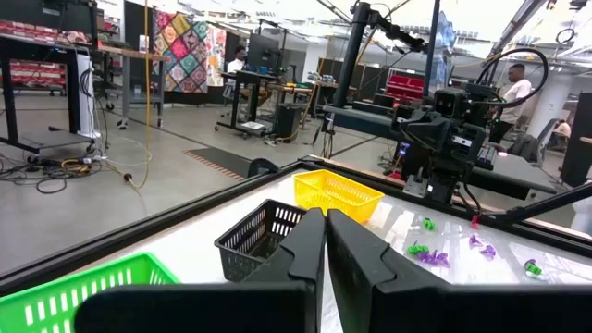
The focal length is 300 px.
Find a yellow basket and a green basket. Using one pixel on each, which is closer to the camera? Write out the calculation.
Yellow basket: pixel (321, 197), depth: about 54.0 cm
Green basket: pixel (38, 310), depth: about 22.6 cm
Comparison: 22.6 < 54.0
Closer: green basket
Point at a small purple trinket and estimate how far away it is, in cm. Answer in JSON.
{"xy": [487, 252], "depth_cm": 53.4}
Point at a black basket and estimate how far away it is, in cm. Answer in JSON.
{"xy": [247, 244], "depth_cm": 40.3}
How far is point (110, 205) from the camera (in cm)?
211.7
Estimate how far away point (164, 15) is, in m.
5.051
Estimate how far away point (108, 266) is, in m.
0.261
